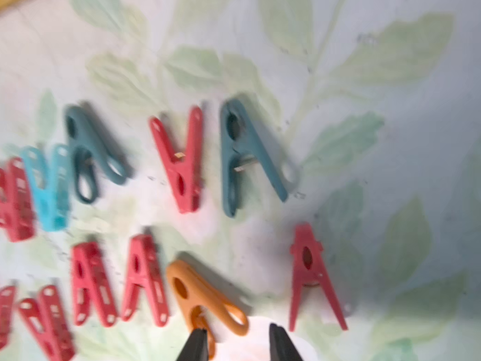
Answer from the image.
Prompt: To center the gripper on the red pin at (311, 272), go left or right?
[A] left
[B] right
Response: B

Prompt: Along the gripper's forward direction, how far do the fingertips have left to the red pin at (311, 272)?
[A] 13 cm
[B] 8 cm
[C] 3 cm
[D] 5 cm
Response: C

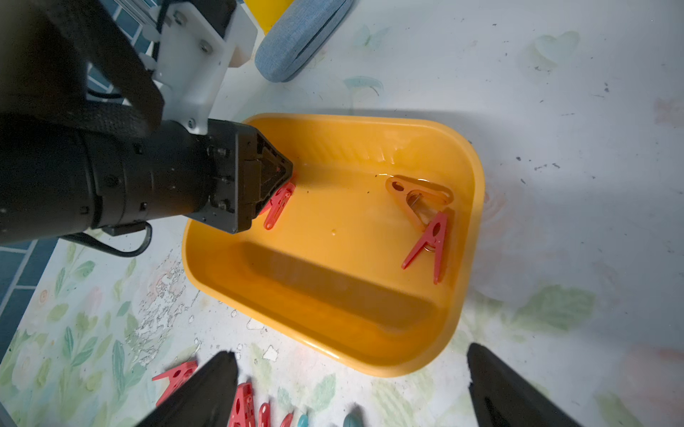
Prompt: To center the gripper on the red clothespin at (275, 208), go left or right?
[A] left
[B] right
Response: A

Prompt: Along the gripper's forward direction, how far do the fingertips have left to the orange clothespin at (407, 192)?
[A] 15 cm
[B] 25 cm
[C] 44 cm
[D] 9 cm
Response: A

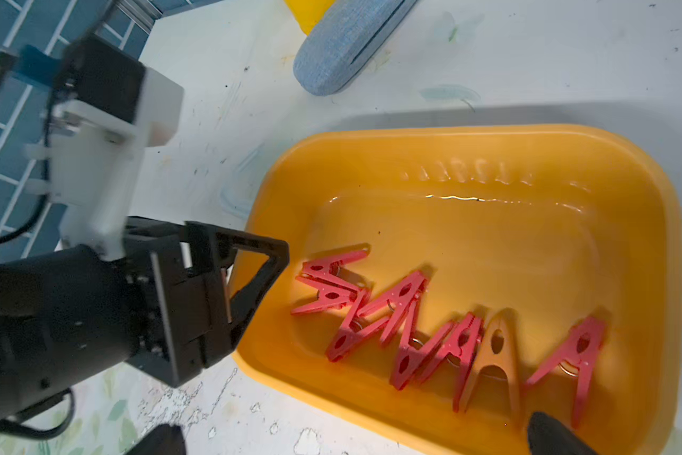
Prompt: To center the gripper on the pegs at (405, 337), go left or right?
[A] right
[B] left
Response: A

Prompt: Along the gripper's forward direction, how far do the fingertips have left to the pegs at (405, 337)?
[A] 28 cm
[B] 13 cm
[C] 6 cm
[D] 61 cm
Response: B

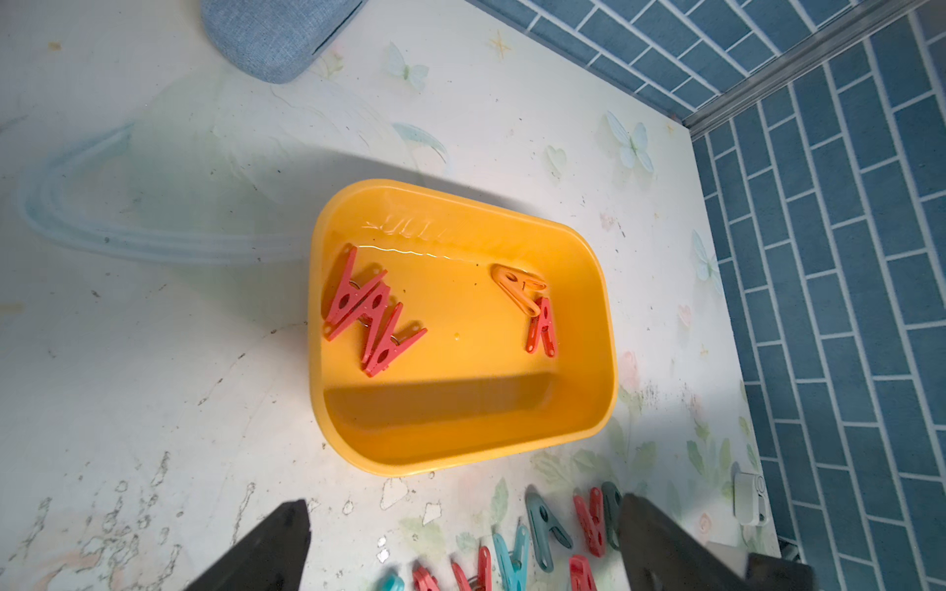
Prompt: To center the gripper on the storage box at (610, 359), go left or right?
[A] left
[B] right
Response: B

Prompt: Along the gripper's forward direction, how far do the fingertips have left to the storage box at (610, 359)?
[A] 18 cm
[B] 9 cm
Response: A

